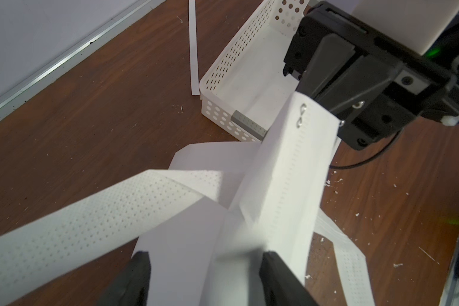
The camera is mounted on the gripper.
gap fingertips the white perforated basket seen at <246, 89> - 34.0 cm.
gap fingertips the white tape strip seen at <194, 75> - 33.8 cm.
